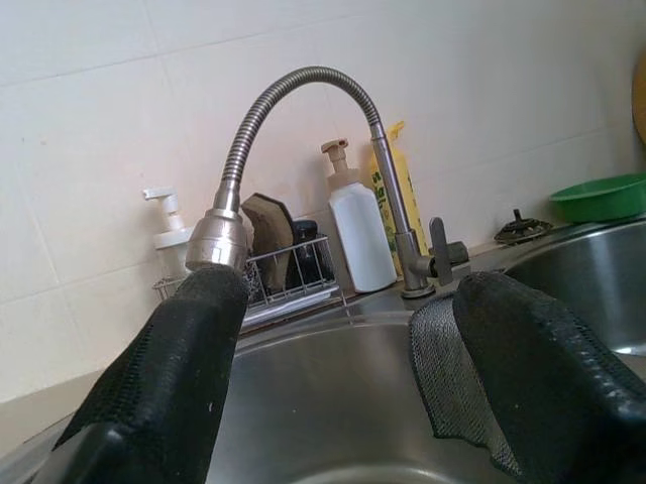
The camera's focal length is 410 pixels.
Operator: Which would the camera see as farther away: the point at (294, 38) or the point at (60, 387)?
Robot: the point at (294, 38)
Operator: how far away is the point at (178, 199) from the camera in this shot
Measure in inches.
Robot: 20 inches
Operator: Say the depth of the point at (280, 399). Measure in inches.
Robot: 17 inches
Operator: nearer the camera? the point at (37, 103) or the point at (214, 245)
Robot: the point at (214, 245)
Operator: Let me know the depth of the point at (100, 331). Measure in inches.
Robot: 19 inches
